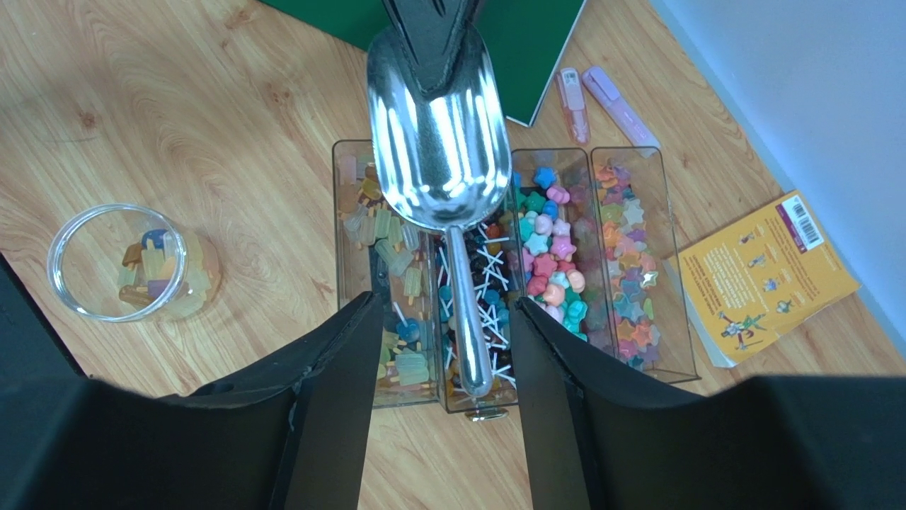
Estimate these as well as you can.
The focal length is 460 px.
breadth of the orange booklet (millimeters): 129
shallower of the orange booklet and the metal scoop: metal scoop
direct distance the metal scoop at (436, 139)–the orange booklet at (765, 277) (millimeters): 473
